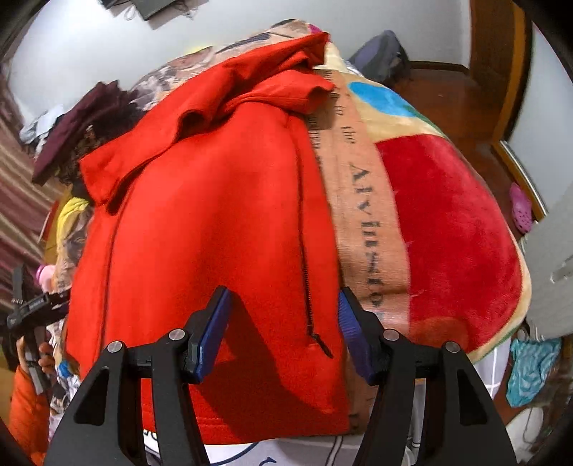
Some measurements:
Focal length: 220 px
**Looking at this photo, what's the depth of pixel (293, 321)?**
about 9.4 cm

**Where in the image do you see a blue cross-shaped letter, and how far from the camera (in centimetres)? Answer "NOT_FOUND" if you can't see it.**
NOT_FOUND

